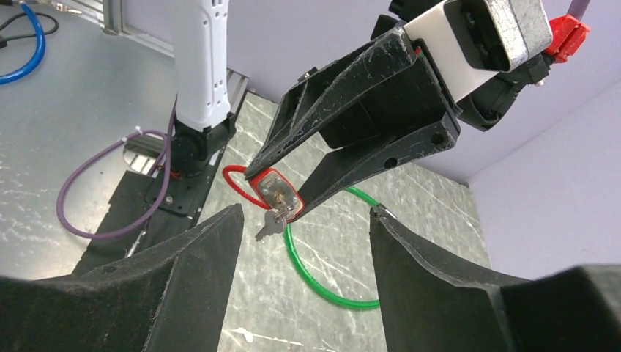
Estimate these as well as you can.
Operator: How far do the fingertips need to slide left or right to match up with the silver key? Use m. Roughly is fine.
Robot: Left 0.02 metres.
